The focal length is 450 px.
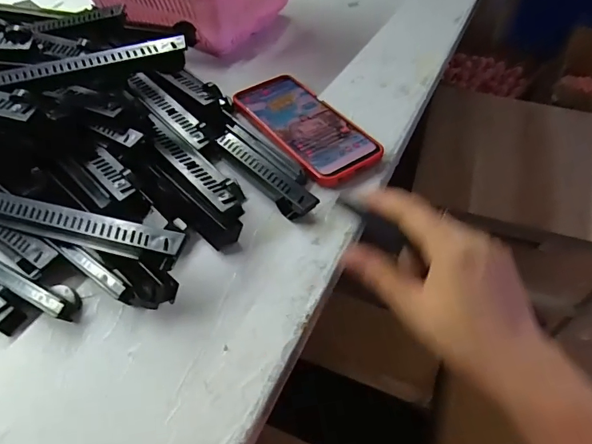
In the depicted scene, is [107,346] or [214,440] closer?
[214,440]

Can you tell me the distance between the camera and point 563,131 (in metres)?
0.913

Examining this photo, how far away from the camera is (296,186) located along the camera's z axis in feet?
1.267

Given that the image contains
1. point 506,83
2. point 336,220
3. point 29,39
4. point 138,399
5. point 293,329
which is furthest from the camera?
point 506,83

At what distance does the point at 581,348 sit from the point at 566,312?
32.2 cm

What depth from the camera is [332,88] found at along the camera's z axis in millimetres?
505

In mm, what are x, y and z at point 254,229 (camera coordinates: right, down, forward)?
(-35, 6, 377)

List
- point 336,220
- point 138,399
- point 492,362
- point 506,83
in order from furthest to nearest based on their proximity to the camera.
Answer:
1. point 506,83
2. point 336,220
3. point 138,399
4. point 492,362

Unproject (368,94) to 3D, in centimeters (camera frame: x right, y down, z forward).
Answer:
(8.1, -14.3, 50.0)

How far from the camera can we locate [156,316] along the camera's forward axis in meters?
0.323

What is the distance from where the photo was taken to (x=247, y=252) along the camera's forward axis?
0.363 m

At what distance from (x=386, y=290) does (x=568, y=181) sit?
75.3 centimetres

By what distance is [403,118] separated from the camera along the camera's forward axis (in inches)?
18.66

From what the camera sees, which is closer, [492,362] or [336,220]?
[492,362]

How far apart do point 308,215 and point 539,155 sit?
0.702 m

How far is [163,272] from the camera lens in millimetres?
315

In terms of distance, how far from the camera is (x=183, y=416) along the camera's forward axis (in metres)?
0.281

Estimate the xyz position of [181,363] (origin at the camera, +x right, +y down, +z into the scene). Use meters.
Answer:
(-0.077, 0.095, 0.302)

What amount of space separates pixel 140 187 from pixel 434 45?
410 mm

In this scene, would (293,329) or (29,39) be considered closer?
(293,329)

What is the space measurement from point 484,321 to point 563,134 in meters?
0.818

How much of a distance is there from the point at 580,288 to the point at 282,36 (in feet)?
2.502

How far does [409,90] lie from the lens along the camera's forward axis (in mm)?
505
